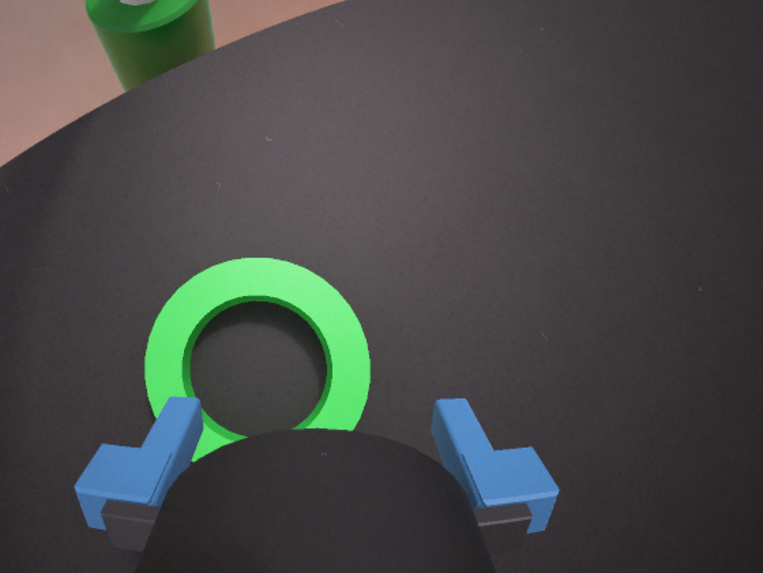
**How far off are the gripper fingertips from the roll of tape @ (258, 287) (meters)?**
approximately 0.097 m

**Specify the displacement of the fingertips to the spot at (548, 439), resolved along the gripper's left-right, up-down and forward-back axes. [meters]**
right by 0.147 m / down by 0.084 m / forward by 0.089 m

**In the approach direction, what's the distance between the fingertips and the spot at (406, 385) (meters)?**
approximately 0.098 m

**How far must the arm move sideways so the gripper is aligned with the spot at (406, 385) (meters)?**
right by 0.051 m

